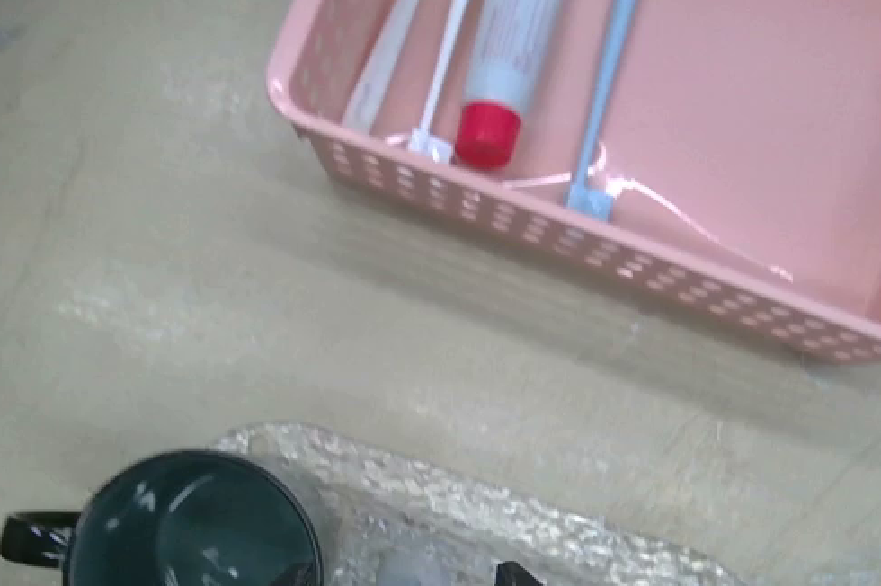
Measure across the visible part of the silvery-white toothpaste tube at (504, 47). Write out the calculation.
True size ~ 3.1 cm
Opposite edges: (478, 39), (543, 59)
Apparent size = sqrt((543 - 478)**2 + (59 - 39)**2) = 68 px
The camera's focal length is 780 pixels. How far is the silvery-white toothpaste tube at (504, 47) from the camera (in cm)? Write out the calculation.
Distance from the camera = focal length * true size / apparent size = 780 * 3.1 / 68 = 35.6 cm
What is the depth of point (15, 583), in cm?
35.9
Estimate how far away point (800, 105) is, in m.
0.377
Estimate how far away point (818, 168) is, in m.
0.374
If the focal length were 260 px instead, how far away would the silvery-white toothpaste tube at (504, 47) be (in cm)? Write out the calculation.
Distance from the camera = focal length * true size / apparent size = 260 * 3.1 / 68 = 11.9 cm
